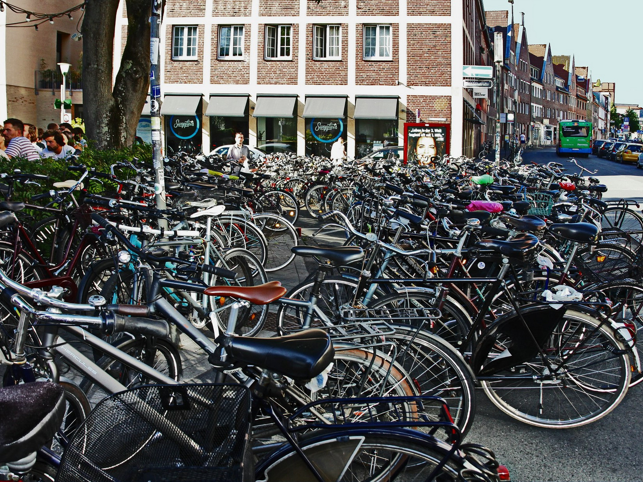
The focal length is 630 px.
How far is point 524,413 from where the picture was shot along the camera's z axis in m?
3.66

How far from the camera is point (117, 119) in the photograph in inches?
381

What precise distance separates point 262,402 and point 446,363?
122cm

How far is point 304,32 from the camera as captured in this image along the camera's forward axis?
1077 inches

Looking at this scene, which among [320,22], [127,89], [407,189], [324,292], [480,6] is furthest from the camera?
[480,6]

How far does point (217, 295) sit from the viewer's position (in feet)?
8.93

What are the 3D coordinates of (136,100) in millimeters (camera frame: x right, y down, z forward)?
(-2856, -2173, 9808)

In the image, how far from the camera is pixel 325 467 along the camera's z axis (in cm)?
201

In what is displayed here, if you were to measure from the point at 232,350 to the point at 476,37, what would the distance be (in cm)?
4305

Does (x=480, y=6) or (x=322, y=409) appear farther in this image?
(x=480, y=6)

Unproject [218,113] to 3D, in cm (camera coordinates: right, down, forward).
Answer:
(-453, -559, 2772)

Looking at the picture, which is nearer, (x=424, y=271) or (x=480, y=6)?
(x=424, y=271)

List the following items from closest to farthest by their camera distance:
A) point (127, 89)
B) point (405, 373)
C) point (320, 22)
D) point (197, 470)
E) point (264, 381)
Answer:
point (197, 470) < point (264, 381) < point (405, 373) < point (127, 89) < point (320, 22)

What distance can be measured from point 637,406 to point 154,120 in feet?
15.5

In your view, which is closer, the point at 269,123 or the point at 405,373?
the point at 405,373

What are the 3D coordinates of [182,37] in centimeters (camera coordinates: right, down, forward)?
(-628, -921, 2860)

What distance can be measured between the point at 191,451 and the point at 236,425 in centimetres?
15

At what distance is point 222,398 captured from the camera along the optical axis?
6.36 feet

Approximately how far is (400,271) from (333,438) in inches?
114

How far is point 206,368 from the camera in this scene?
424cm

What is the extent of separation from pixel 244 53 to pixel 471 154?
15.2m

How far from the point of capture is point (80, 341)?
2.57 meters

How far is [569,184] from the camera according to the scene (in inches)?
371
